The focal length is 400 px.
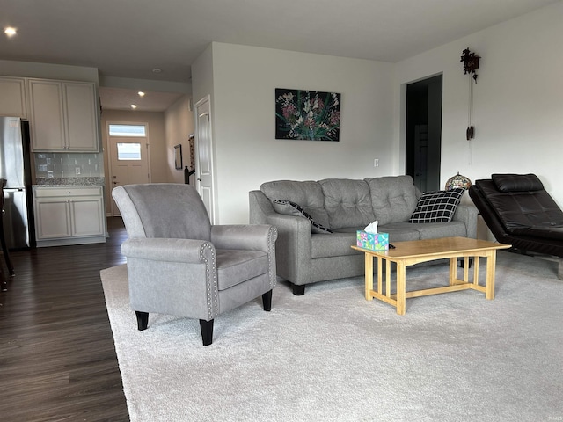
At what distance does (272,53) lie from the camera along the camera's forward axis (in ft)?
18.0

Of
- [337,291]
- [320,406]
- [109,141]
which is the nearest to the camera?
[320,406]

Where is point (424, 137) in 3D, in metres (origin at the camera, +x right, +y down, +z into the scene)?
(3.13, -1.61, 8.80)

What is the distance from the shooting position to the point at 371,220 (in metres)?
3.95

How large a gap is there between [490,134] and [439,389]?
13.3 feet

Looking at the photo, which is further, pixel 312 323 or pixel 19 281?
pixel 19 281

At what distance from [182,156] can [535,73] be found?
6590 millimetres

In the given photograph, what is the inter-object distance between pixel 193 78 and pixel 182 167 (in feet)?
9.79

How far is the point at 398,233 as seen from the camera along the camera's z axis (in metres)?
3.48

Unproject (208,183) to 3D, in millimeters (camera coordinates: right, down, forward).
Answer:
(-1047, -395, 5723)

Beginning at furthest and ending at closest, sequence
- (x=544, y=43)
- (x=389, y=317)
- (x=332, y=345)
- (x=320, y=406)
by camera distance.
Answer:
(x=544, y=43) → (x=389, y=317) → (x=332, y=345) → (x=320, y=406)

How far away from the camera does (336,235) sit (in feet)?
10.7

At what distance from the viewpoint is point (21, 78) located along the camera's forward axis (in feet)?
18.5

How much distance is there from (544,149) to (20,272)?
5633 millimetres

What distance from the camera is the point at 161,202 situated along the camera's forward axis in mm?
2688

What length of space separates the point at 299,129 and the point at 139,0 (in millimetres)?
2638

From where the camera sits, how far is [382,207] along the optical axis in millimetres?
4102

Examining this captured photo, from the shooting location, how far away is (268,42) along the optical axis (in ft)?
17.0

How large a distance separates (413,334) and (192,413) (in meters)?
1.33

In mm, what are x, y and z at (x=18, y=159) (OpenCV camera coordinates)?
(-3465, -679, 5297)

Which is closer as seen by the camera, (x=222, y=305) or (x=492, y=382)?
(x=492, y=382)

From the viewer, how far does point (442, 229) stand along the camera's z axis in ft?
12.0

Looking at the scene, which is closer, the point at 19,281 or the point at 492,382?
the point at 492,382
